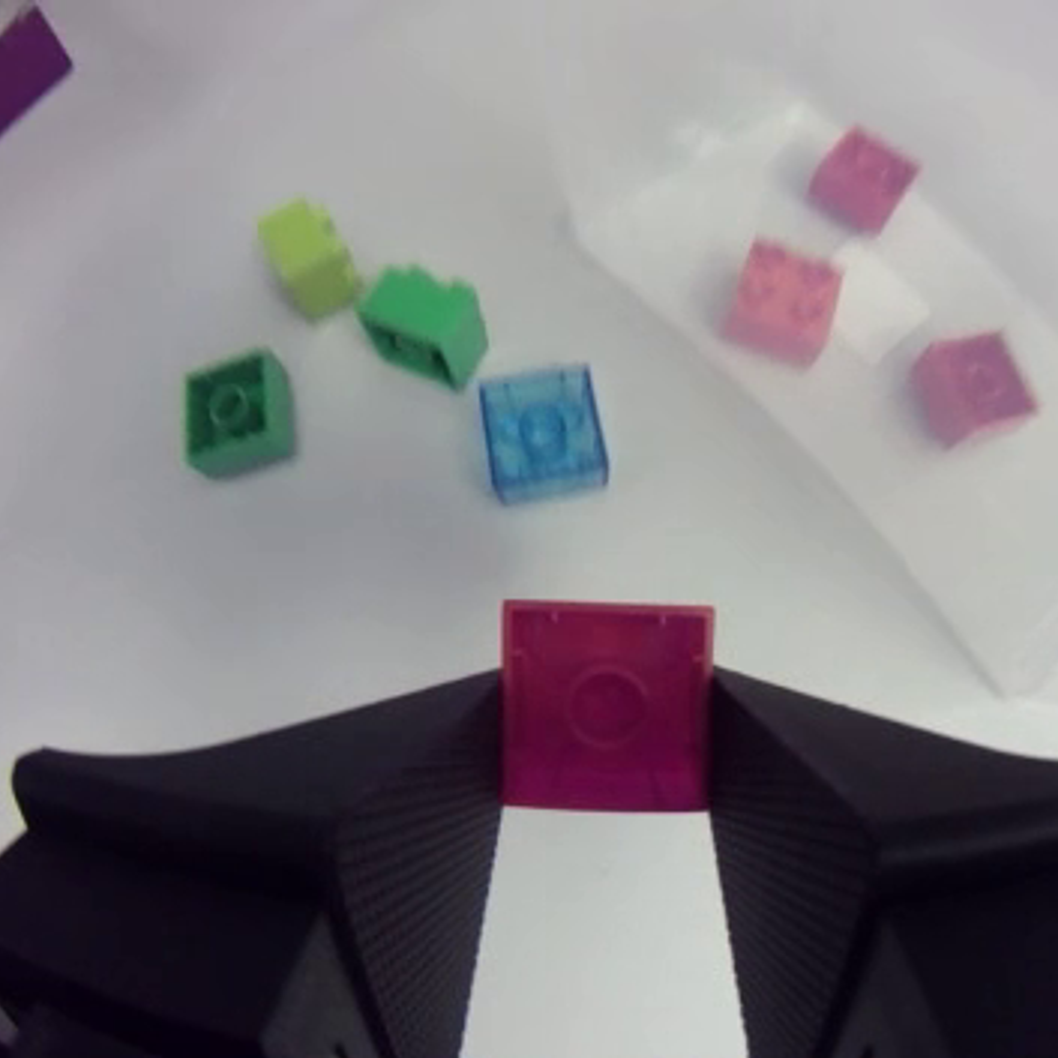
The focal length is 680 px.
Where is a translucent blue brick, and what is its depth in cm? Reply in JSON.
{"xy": [537, 406], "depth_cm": 18.6}
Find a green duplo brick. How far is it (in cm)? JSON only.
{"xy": [238, 430], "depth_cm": 18.7}
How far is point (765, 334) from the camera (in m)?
0.199
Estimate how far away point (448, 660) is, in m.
0.187
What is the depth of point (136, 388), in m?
0.208
